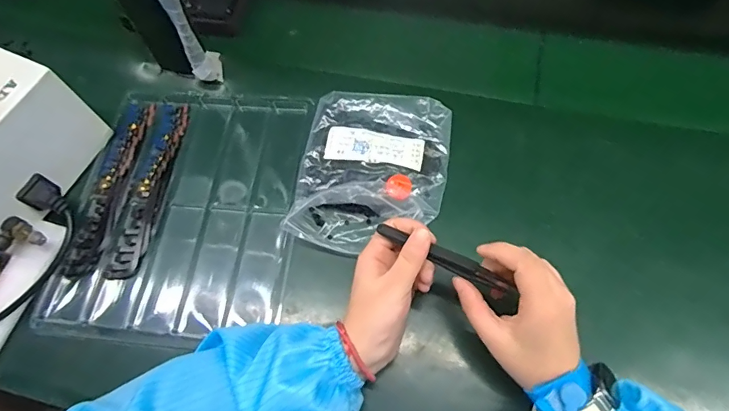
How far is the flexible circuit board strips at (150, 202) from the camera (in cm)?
44.8
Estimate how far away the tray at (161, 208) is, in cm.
43.7
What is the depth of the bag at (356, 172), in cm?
43.4
